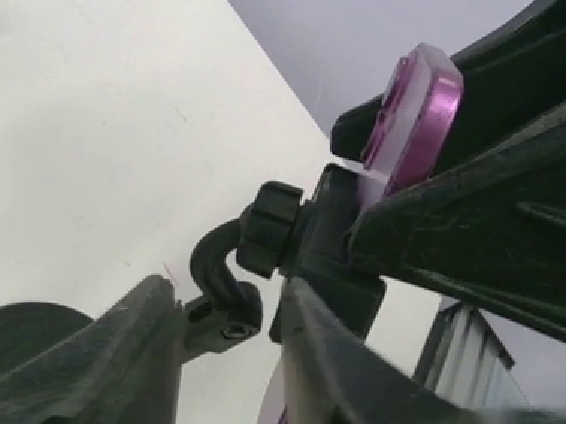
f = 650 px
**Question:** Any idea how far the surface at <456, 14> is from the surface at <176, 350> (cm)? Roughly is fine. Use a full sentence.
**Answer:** The distance of the surface at <456, 14> from the surface at <176, 350> is about 56 centimeters.

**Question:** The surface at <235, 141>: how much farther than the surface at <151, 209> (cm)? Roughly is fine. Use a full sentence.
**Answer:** The difference in camera distance, the surface at <235, 141> minus the surface at <151, 209>, is 11 centimeters.

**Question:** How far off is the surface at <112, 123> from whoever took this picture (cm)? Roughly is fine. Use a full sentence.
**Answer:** The surface at <112, 123> lies at roughly 45 centimeters from the camera.

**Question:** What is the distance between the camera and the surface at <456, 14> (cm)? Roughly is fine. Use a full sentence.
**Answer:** The surface at <456, 14> is at a depth of 62 centimeters.

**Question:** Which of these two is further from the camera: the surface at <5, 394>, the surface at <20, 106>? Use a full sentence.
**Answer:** Of the surface at <5, 394> and the surface at <20, 106>, the more remote from the camera is the surface at <20, 106>.

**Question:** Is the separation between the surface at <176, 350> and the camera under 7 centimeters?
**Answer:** No

